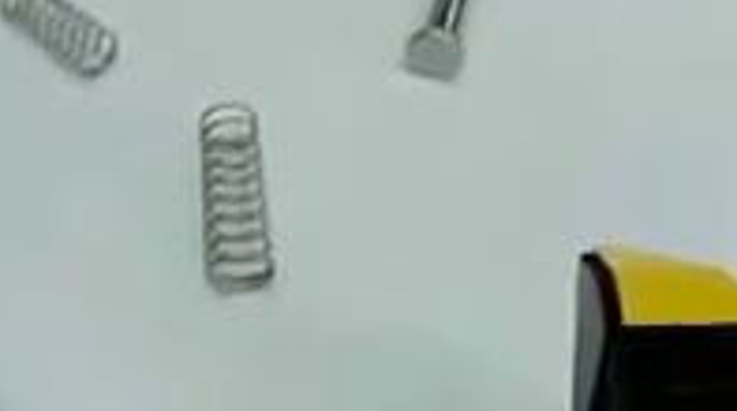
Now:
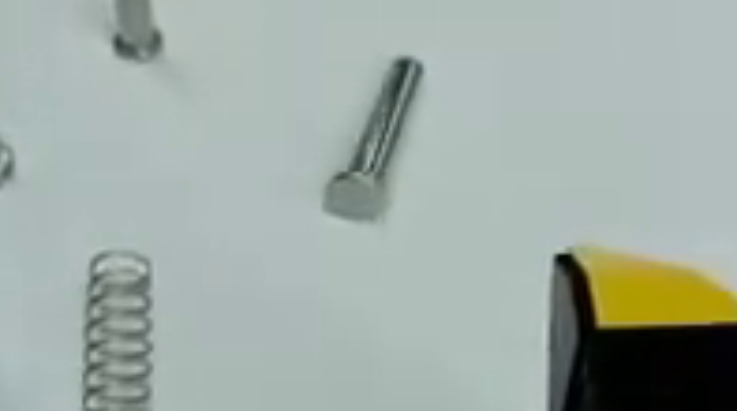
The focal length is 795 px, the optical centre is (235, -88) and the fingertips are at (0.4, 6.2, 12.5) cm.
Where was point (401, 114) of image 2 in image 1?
out of view
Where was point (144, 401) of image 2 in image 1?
[262, 235]
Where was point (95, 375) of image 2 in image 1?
[214, 212]
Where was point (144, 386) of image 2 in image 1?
[260, 223]
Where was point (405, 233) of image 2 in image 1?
[478, 95]
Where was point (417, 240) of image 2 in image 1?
[488, 103]
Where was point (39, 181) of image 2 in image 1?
[139, 64]
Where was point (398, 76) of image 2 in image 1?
out of view
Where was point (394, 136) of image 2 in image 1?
[462, 7]
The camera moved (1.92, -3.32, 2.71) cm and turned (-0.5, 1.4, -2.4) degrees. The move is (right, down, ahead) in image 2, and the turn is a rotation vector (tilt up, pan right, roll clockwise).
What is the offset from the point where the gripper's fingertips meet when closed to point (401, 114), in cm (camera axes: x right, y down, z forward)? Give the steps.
In image 1: out of view, so can't triangulate
Depth by eye ≈ 22.6 cm
Right of the camera ≈ 4.9 cm
Down from the camera ≈ 6.0 cm
From the fingertips = (right, down, depth) − fingertips = (4.9, 6.0, 22.6) − (0.4, 6.2, 12.5) = (4.5, -0.2, 10.1) cm
Would closing now pinch that exact spot? no
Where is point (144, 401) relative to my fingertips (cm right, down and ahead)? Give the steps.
In image 1: (262, 235)
Lens distortion: too large to triangulate
Depth by eye ≈ 15.4 cm
Right of the camera ≈ -2.1 cm
Down from the camera ≈ 11.1 cm
From the fingertips = (right, down, depth) − fingertips = (-2.1, 11.1, 15.4) − (0.4, 6.2, 12.5) = (-2.5, 4.9, 2.9) cm
Would closing now pinch that exact spot? no
